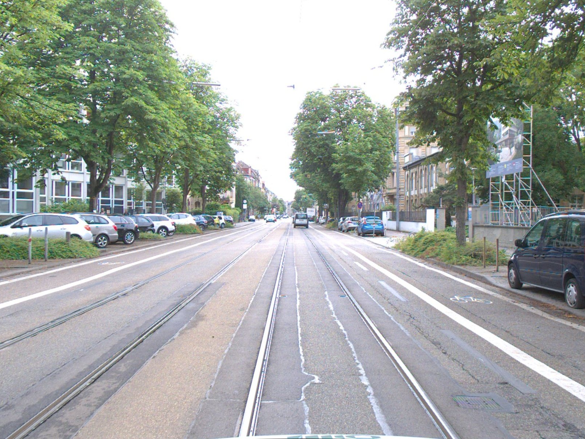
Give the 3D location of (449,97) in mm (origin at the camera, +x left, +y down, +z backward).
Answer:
(-5998, -4453, -22446)

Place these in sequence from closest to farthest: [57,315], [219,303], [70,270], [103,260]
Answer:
1. [57,315]
2. [219,303]
3. [70,270]
4. [103,260]

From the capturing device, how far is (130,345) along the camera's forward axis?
7.08 m

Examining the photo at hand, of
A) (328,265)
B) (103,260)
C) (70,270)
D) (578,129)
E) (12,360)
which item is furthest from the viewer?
(103,260)

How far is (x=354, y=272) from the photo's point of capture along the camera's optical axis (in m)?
16.2

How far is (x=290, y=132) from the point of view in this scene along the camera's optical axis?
67.8 meters

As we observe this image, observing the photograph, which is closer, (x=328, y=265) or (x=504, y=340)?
(x=504, y=340)

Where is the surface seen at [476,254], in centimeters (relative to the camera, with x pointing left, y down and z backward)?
(-618, 112, -1973)

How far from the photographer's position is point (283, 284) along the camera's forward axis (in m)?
13.4

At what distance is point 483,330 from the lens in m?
8.20

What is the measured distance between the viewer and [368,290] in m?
12.3

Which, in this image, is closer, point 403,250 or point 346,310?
point 346,310

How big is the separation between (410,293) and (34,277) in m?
9.70

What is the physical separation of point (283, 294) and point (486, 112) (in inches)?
488

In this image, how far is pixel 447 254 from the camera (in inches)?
790

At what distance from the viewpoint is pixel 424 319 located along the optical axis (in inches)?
354

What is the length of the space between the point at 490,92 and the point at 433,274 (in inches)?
290

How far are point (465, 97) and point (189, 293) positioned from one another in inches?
537

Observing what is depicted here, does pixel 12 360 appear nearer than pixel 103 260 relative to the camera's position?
Yes

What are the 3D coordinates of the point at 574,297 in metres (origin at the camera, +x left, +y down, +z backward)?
(-5.29, 1.40, -11.00)

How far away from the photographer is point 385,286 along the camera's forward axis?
1307cm

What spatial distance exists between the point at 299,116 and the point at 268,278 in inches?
2167

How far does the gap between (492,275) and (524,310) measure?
5.49 metres
